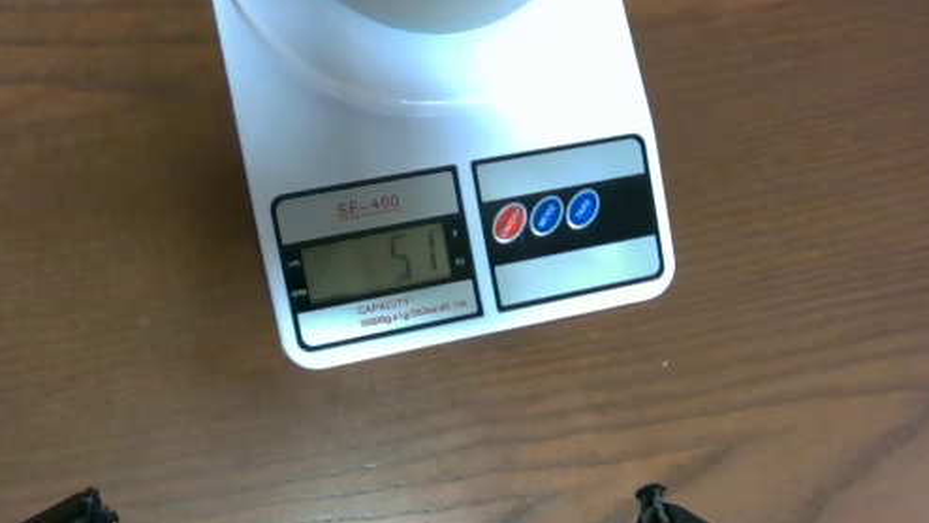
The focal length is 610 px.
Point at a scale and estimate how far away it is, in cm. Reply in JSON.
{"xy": [448, 149], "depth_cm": 21.8}
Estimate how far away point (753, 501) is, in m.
0.243
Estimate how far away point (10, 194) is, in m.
0.222
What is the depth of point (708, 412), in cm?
24.4
